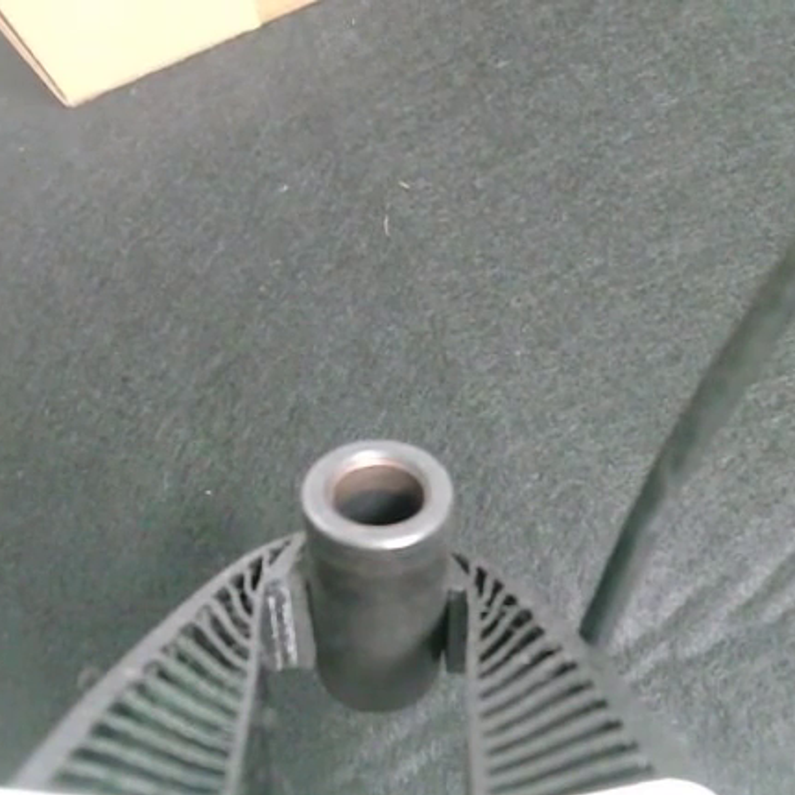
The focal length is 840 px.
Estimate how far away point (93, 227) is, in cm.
22.0
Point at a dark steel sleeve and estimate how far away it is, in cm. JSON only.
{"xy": [375, 498], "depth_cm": 11.7}
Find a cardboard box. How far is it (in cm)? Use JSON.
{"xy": [89, 47], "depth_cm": 21.8}
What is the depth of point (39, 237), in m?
0.222
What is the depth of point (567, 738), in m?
0.088
